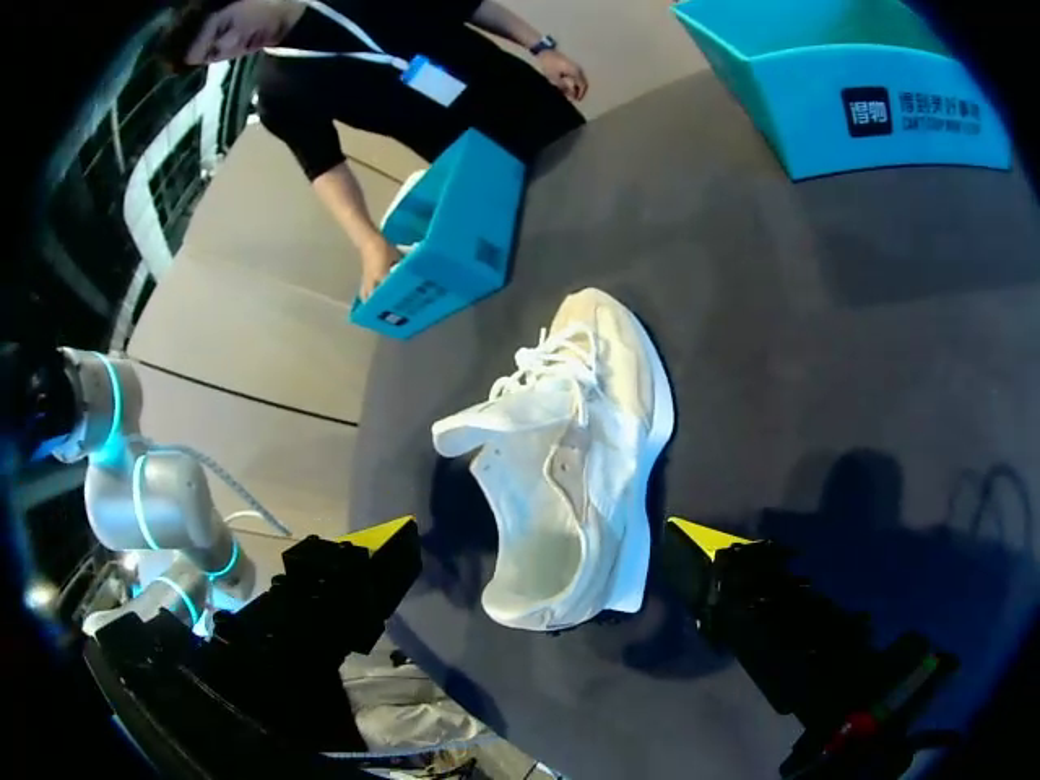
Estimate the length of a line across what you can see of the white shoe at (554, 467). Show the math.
Actual size ≈ 15.2 cm
Opposite edges: (483, 489), (671, 432)
Size in the image = √((671 − 483)² + (489 − 432)²) = 196 px
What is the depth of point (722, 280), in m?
0.259
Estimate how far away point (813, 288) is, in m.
0.198
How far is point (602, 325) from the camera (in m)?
0.268
